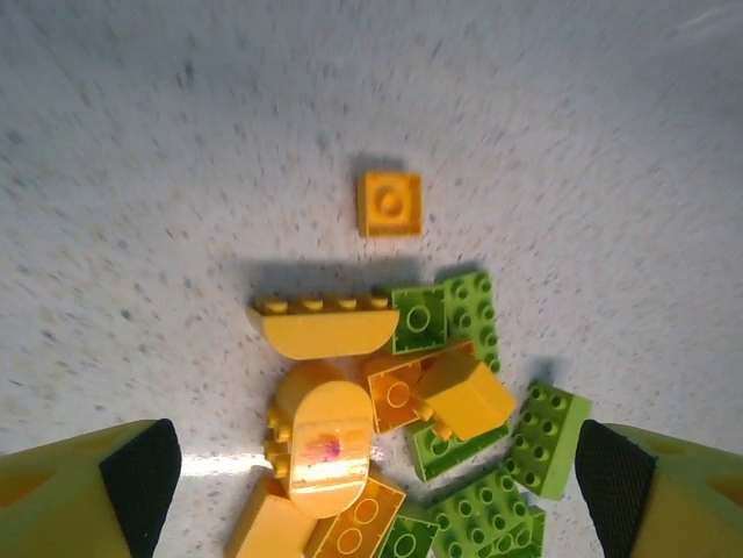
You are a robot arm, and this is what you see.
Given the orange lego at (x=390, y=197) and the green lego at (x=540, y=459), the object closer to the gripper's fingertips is the orange lego.
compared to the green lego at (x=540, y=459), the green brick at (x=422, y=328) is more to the left in this shot.
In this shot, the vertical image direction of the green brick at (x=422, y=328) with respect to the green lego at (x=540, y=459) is up.
